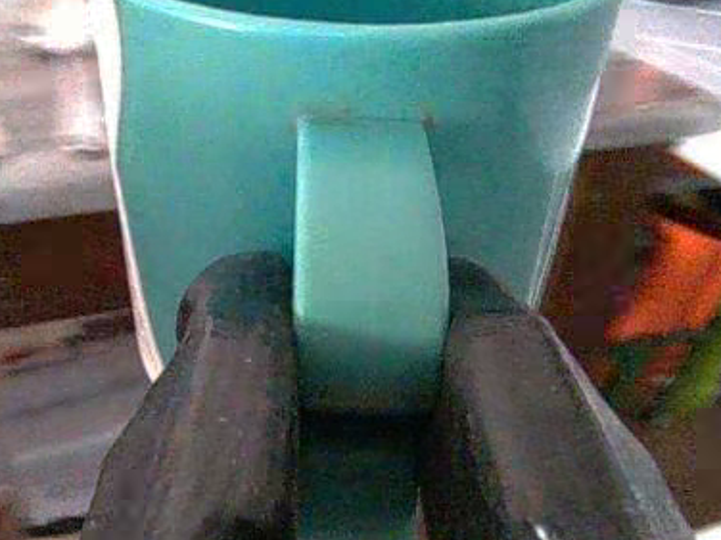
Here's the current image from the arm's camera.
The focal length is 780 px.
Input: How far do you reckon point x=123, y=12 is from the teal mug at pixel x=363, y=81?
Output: 3.2 cm
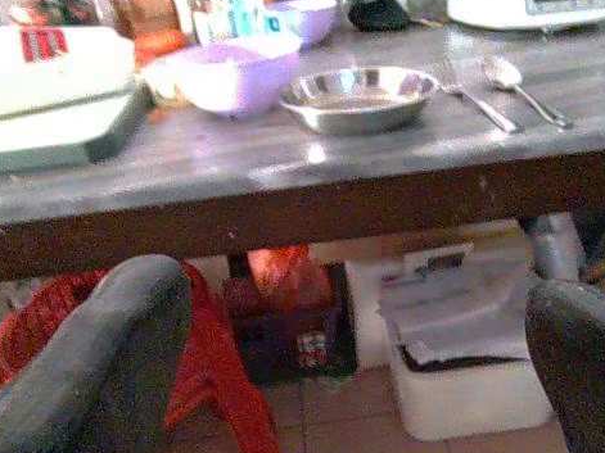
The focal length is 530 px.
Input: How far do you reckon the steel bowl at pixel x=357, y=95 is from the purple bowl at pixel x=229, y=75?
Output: 13.7 cm
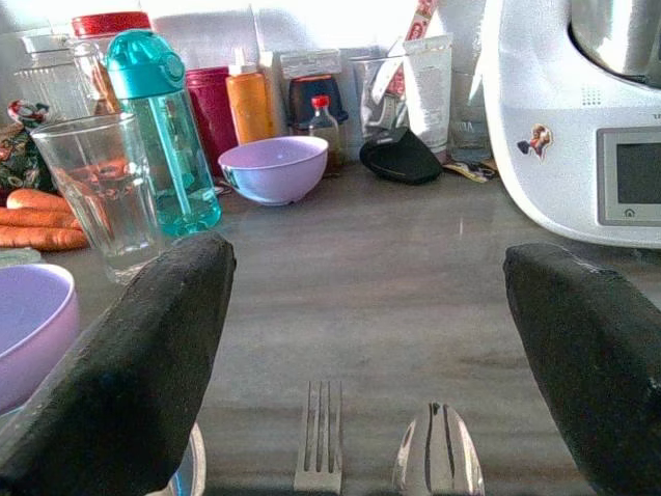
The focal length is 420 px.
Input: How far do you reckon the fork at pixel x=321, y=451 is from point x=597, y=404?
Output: 16.9 cm
